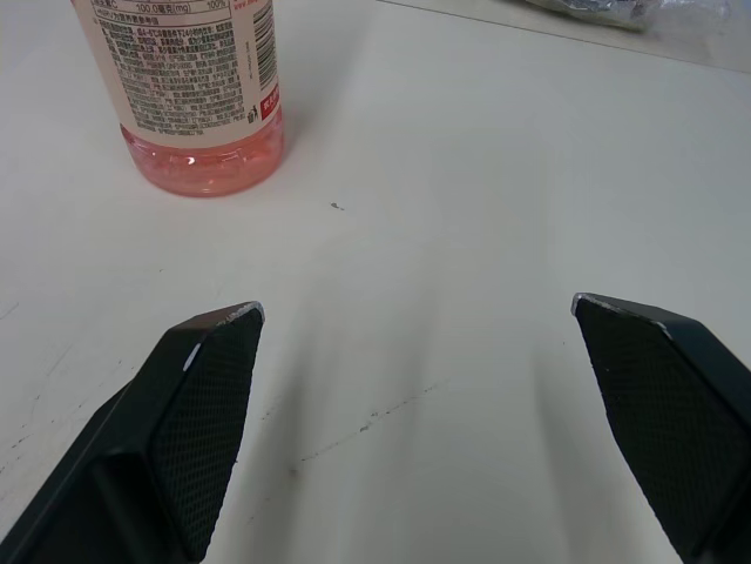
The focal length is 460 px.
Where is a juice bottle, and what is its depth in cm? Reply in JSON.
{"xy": [185, 65], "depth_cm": 13.6}
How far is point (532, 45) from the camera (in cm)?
28.2
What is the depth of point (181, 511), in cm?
6.3
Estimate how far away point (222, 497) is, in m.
0.076
